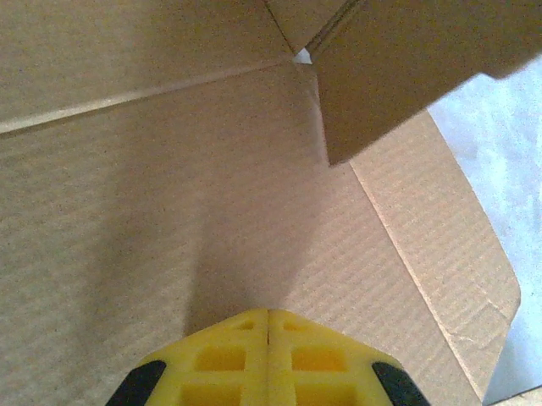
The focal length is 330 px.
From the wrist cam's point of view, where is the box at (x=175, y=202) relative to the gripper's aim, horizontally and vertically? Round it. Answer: 3 centimetres left and 3 centimetres up should do it.
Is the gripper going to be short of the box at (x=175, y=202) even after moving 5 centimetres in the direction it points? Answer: Nope.
